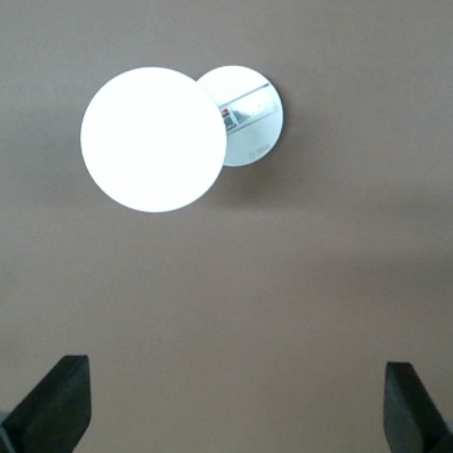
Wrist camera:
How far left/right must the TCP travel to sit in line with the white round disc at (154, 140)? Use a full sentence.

Seen from the wrist camera, the white round disc at (154, 140) is offset from the fingertips by 8.4 cm to the left.

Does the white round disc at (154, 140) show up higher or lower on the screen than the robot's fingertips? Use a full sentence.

In the picture, the white round disc at (154, 140) appears higher than the robot's fingertips.

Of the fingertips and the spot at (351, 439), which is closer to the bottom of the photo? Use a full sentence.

The spot at (351, 439) is nearer the bottom of the photo than the fingertips.

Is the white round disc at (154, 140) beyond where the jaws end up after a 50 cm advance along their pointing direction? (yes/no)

No

